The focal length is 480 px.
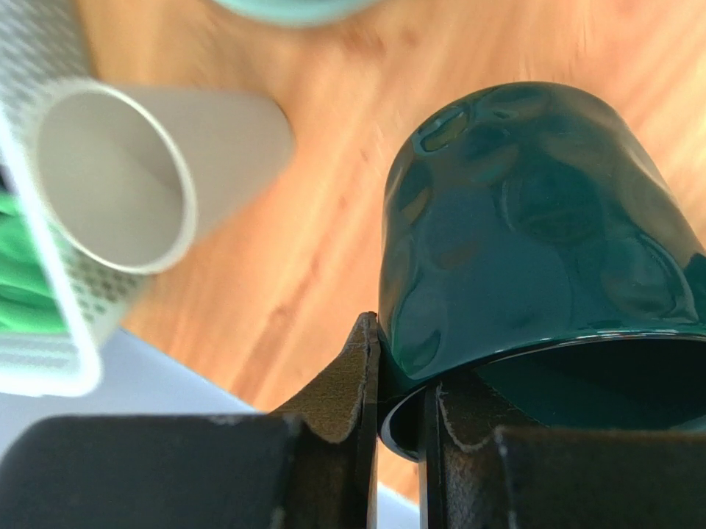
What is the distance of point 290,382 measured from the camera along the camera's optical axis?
1.384 feet

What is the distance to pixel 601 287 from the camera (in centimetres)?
9.0

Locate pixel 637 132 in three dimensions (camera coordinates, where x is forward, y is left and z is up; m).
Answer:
(0.253, -0.161, 0.075)

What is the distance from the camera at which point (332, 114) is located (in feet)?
1.021

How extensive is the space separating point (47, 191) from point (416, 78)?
0.206 m

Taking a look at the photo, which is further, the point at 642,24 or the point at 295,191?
the point at 295,191

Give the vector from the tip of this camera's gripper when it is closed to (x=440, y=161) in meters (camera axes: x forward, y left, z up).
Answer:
(-0.018, -0.008, 0.049)

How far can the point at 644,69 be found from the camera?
0.789ft

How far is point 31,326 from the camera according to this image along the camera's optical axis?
0.375 metres

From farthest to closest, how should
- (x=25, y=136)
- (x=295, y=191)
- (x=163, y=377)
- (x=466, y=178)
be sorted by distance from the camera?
(x=163, y=377) > (x=295, y=191) > (x=25, y=136) > (x=466, y=178)

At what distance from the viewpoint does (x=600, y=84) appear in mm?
251

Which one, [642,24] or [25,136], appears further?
[25,136]

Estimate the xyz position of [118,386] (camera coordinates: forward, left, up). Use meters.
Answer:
(0.467, 0.216, -0.113)

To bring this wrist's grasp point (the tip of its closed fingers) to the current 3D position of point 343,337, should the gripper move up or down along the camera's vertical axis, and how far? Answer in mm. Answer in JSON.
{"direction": "down", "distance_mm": 38}

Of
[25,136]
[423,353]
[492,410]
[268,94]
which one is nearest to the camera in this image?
[492,410]

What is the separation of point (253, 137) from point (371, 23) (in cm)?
9.6

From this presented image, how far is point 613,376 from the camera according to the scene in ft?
0.478

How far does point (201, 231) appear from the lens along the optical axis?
238 mm

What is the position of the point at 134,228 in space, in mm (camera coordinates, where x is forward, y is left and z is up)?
(271, 116, 19)

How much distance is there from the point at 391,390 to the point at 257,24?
28.6cm

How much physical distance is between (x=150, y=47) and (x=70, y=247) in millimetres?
143

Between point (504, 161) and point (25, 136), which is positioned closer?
point (504, 161)

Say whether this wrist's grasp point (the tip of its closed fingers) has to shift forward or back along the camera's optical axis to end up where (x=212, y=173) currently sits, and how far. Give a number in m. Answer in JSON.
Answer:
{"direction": "forward", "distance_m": 0.093}

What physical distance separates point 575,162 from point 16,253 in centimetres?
39.9

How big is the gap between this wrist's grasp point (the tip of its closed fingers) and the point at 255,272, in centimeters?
25.5

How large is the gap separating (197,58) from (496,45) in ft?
0.637

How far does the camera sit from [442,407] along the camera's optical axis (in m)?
0.078
